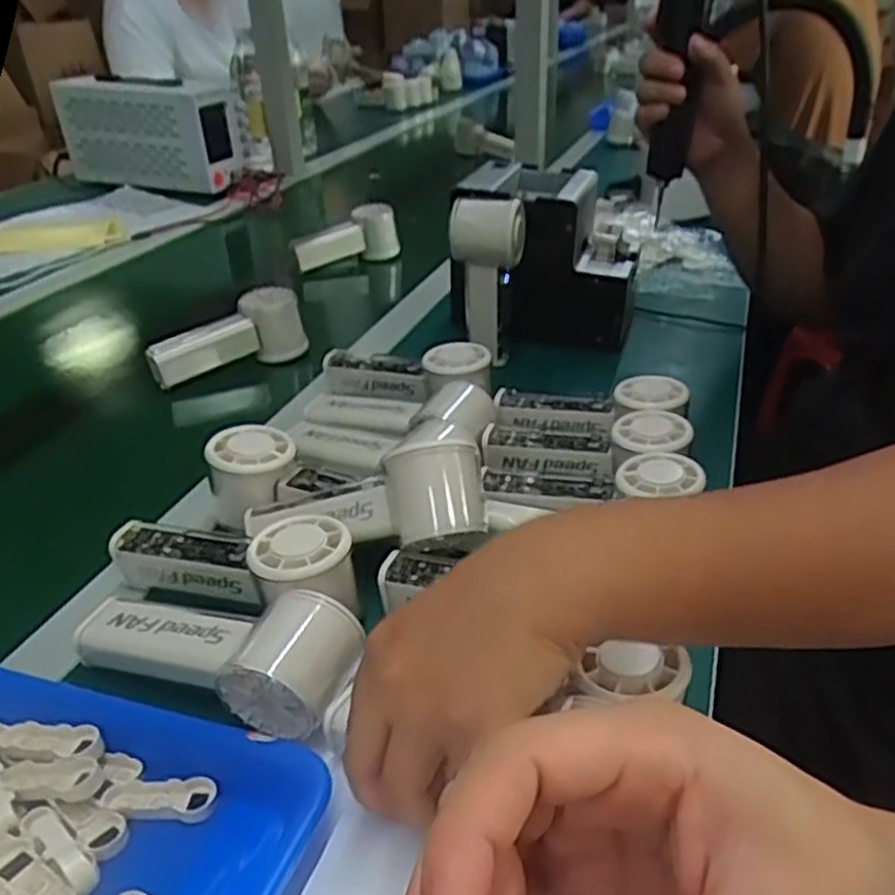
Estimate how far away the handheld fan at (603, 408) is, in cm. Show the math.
Edge pixels: (496, 415), (689, 398)
Physical span ≈ 15.5 cm
Span in pixels = √((689 − 496)² + (415 − 398)²) = 194 px
Focal length ≈ 770 px
Distance = focal length × physical span ÷ span in pixels = 770 × 15.5 ÷ 194 = 61.5 cm
